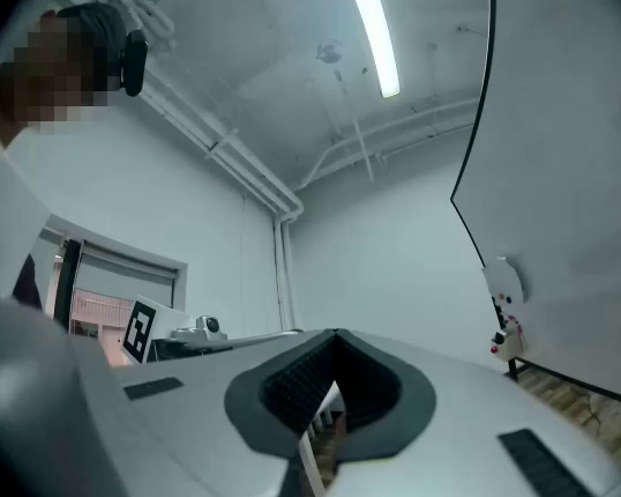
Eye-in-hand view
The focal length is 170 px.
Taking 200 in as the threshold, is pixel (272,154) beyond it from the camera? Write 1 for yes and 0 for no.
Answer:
0
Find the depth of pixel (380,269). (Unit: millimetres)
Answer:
Around 1925 mm.
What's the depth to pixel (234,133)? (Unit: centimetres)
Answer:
Maybe 129.5 cm.
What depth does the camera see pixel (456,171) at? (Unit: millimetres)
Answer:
Roughly 1781 mm.
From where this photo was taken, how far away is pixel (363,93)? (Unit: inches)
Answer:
About 64.8 in from the camera.
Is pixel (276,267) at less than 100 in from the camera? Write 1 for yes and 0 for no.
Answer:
1
